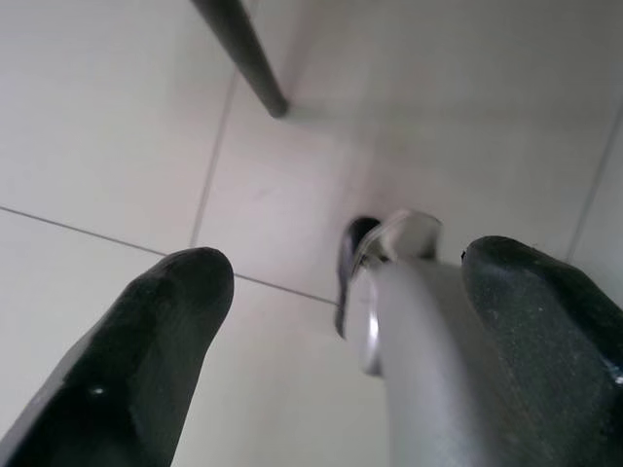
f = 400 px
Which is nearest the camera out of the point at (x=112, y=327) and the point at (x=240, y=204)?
The point at (x=112, y=327) is the nearer one.

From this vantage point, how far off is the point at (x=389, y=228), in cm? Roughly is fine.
Somewhere near 29 centimeters.

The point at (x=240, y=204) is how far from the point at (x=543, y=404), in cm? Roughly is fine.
Around 56 centimeters.

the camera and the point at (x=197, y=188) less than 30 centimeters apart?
no

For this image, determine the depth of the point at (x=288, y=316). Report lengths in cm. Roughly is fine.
It's about 62 centimeters away.

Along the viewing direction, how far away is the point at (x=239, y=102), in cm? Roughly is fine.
I'd estimate 59 centimeters.

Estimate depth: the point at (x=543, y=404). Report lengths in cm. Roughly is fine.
Estimated at 7 centimeters.

